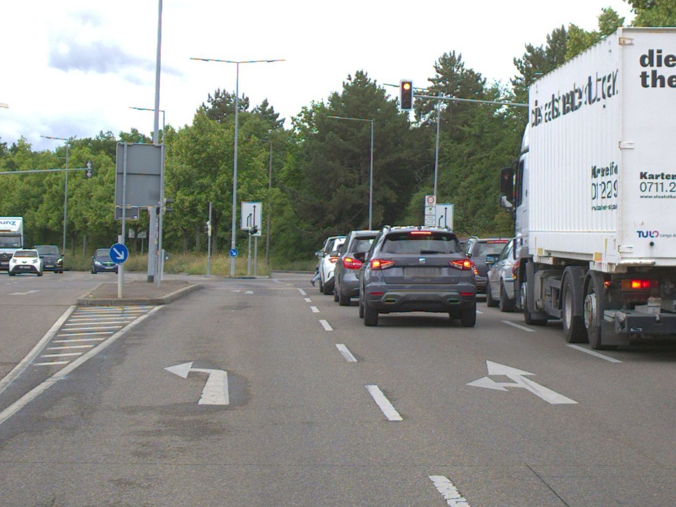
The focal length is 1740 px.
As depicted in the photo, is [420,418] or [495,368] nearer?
[420,418]

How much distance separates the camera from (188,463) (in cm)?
1098

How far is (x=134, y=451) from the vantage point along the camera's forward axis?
11.5 m

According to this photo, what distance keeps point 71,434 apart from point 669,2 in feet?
121

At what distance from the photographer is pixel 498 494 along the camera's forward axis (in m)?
9.84

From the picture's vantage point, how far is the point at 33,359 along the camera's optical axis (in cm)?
1964

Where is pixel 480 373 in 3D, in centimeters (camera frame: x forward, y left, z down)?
(1807, -147, 123)

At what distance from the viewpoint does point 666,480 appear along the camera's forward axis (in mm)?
10405

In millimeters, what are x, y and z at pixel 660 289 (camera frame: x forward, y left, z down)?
(19652, -3622, 399)

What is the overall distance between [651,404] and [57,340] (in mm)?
9789

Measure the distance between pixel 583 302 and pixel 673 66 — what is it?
194 inches

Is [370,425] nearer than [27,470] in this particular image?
No

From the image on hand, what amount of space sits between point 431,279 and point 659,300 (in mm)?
6488

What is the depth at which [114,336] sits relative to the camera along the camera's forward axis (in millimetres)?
23834

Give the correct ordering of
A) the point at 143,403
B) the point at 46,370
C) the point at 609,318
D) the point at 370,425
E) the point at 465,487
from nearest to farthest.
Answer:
the point at 465,487, the point at 370,425, the point at 143,403, the point at 46,370, the point at 609,318

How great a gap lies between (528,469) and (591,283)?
1189cm

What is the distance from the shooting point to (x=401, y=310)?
26698mm

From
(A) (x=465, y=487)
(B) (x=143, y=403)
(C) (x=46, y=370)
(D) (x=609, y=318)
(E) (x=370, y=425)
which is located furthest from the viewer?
(D) (x=609, y=318)

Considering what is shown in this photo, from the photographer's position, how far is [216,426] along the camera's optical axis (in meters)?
13.0

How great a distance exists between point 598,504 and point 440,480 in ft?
3.84

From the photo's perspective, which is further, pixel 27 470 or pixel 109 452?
pixel 109 452

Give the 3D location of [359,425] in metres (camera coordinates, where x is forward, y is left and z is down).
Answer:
(13.22, -0.16, 1.30)

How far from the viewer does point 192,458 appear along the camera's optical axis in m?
11.2
